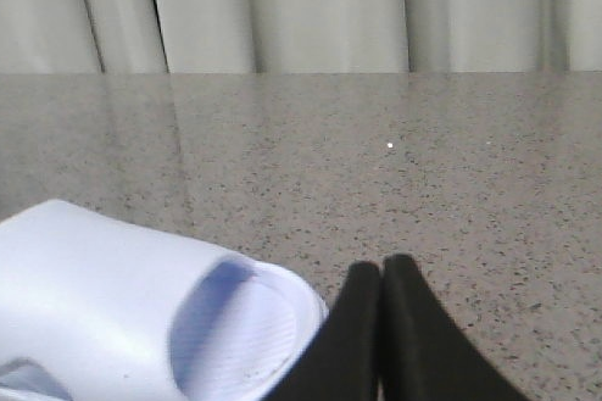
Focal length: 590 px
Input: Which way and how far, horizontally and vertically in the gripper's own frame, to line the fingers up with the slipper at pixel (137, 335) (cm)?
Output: Shift 8 cm to the left and 5 cm down.
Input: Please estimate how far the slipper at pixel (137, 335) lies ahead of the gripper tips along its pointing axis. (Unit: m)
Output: Something like 0.06 m.
